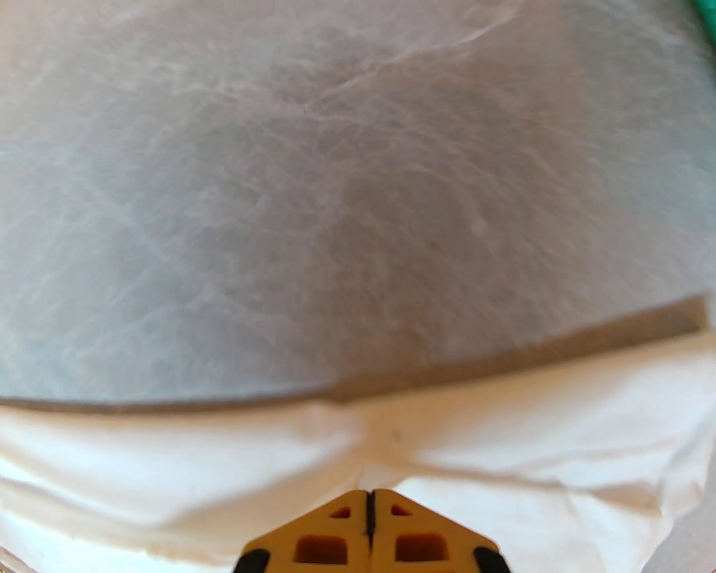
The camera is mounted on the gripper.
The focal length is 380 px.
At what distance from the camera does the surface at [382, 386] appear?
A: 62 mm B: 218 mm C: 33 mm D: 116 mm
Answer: D
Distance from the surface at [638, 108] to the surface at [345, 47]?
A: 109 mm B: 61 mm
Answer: A
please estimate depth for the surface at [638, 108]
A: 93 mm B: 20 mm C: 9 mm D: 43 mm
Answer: A
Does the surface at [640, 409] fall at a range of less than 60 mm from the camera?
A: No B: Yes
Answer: A
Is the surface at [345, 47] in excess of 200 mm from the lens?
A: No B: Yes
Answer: A
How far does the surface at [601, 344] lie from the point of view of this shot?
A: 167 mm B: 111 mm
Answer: B
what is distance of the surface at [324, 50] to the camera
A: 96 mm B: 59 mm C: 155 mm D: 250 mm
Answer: A
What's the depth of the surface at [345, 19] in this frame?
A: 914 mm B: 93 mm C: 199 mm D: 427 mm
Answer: B
